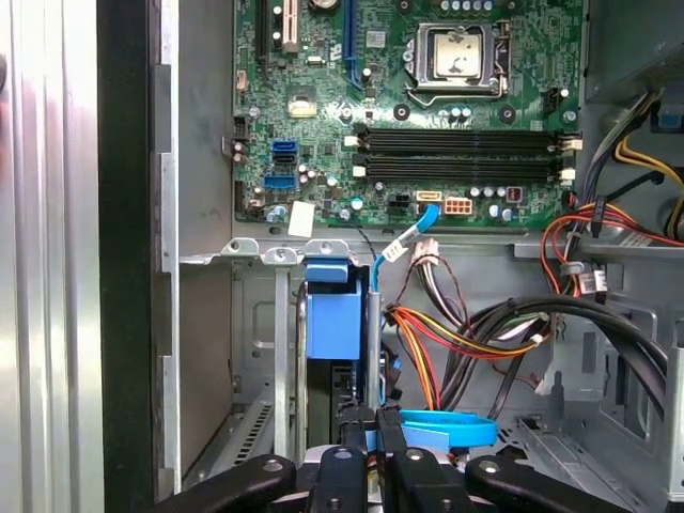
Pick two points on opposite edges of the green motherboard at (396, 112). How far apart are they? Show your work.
True size ≈ 24.6 cm
Opposite edges: (234, 111), (577, 114)
Size in the image = sqrt((577 - 234)^2 + (114 - 111)^2) = 343 px
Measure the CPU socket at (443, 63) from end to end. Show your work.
True size ≈ 7.4 cm
Opposite edges: (405, 64), (509, 62)
Size in the image = sqrt((509 - 405)^2 + (64 - 62)^2) = 104 px
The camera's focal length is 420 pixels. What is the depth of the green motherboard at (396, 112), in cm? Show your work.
Distance from the camera = focal length * true size / size in the image = 420 * 24.6 / 343 = 30.1 cm
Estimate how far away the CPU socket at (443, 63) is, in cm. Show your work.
Distance from the camera = focal length * true size / size in the image = 420 * 7.4 / 104 = 29.9 cm
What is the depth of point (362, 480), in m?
0.098
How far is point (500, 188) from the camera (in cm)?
29.5
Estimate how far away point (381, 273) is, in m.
0.321
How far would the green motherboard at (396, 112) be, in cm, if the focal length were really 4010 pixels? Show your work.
Distance from the camera = focal length * true size / size in the image = 4010 * 24.6 / 343 = 287.6 cm
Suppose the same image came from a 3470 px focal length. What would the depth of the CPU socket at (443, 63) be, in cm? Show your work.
Distance from the camera = focal length * true size / size in the image = 3470 * 7.4 / 104 = 246.9 cm
